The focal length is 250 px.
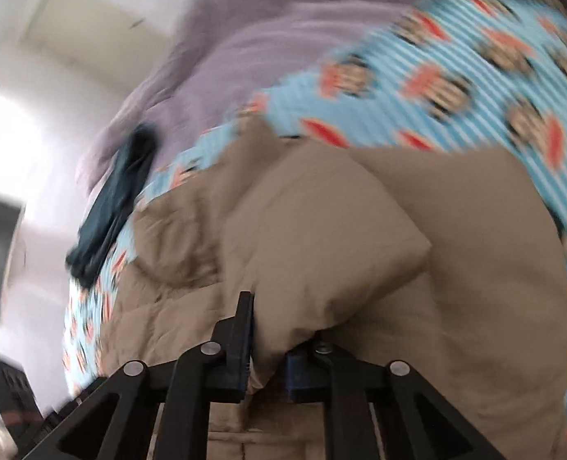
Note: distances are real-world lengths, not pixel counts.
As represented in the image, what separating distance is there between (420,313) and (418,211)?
61 mm

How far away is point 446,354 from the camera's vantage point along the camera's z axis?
0.356 ft

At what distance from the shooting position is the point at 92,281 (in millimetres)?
485

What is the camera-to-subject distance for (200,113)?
39.9cm

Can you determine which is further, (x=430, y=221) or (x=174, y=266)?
(x=174, y=266)

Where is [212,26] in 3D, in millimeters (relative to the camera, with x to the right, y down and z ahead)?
(-190, -597, 534)

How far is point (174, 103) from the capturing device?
1.644 feet

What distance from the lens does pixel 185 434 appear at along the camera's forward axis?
0.132 feet

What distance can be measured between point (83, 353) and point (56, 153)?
176.6cm

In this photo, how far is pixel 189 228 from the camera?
0.746ft

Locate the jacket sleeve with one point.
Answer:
[320, 243]

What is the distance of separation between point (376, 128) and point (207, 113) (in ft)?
0.966

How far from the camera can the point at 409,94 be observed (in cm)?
19.5

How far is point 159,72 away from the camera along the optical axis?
1.832ft

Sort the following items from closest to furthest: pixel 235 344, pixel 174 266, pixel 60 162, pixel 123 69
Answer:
1. pixel 235 344
2. pixel 174 266
3. pixel 60 162
4. pixel 123 69

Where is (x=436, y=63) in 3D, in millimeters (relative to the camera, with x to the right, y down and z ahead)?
(163, -173, 183)

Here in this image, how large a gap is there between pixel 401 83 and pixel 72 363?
885 mm

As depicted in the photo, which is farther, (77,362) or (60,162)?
(60,162)
